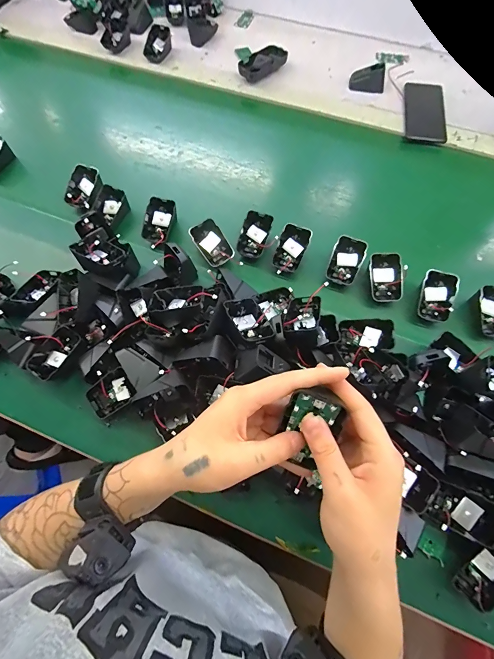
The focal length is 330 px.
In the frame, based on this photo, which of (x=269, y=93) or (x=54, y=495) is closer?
(x=54, y=495)

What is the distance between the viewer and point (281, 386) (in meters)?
0.245

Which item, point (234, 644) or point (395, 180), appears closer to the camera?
point (234, 644)

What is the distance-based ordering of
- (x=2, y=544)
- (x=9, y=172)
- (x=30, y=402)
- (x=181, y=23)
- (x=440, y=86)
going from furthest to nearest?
(x=181, y=23)
(x=440, y=86)
(x=9, y=172)
(x=30, y=402)
(x=2, y=544)

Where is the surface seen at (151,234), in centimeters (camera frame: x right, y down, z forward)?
(-15.2, -15.1, 51.9)

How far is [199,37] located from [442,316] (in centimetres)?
79.4

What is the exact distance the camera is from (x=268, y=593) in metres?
0.403

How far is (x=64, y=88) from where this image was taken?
2.642 feet

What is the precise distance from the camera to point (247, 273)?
1.648 ft

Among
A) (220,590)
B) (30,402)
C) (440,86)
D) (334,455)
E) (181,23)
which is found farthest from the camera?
(181,23)

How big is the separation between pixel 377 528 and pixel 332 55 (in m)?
0.891

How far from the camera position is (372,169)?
660mm

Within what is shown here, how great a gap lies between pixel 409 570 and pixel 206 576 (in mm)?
225

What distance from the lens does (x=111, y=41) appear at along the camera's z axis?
27.89 inches

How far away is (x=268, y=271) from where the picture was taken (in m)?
0.505

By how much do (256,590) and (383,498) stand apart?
0.906 feet

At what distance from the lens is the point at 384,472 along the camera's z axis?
0.733 ft

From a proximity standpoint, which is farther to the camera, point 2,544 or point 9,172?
point 9,172

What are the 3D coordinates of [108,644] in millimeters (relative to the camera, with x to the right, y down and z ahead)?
(-87, 197, 205)

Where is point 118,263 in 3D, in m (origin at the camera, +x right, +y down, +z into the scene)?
(-0.178, -0.091, 0.451)

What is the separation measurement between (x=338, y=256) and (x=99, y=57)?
717 mm

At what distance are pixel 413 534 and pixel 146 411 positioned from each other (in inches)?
12.66

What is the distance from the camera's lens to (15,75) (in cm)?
81.2
